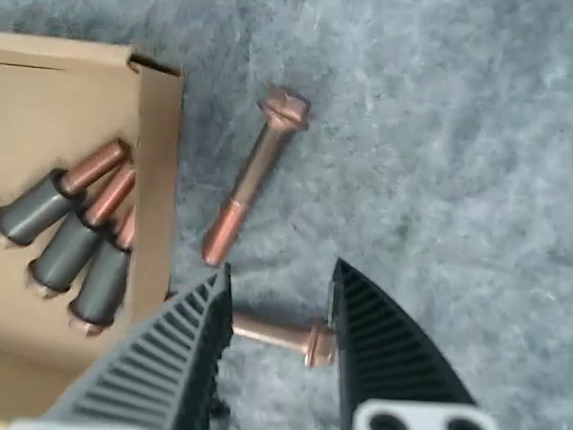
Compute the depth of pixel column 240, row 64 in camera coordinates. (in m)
0.169 metres or so.
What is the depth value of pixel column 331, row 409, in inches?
Looks like 7.4 inches.
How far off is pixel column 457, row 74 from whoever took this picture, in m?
That's 0.153 metres.
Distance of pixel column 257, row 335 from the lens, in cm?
Looks like 18.5 centimetres.
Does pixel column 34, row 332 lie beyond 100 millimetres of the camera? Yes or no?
Yes
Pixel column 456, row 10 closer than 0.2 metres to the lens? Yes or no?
Yes
